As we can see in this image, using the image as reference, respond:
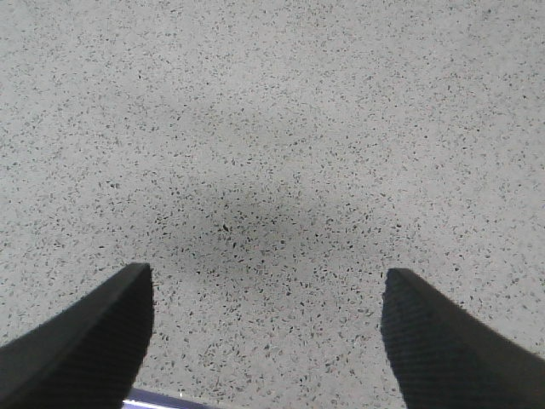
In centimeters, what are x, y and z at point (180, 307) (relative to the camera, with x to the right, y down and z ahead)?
(-5.7, 7.1, 26.6)

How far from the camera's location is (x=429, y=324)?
90 mm

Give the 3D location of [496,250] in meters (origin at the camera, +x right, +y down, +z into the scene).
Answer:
(0.152, 0.038, 0.283)

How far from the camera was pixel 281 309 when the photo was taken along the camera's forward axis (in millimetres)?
266

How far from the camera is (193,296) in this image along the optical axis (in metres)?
0.268

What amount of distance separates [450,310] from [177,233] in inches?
8.56

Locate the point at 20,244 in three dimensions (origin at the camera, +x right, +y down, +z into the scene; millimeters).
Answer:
(-165, 33, 279)

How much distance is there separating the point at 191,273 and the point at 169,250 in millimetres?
21

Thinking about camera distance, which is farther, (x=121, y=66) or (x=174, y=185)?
(x=121, y=66)

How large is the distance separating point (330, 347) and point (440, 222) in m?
0.113

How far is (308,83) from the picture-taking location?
0.330 m

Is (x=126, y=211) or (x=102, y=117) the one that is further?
(x=102, y=117)

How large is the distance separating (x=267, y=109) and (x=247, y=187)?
0.067 m

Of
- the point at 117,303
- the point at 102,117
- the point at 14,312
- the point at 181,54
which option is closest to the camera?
the point at 117,303

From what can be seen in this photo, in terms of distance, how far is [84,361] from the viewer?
77 millimetres

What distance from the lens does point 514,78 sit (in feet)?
1.099

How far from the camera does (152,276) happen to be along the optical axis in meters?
0.273

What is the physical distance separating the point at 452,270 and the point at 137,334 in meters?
0.231

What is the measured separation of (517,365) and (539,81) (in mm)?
337

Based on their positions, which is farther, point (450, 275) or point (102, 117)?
point (102, 117)

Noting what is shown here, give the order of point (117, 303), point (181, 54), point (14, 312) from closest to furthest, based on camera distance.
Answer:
point (117, 303) → point (14, 312) → point (181, 54)

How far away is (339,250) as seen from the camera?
0.922 feet

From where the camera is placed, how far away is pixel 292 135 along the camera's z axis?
313mm
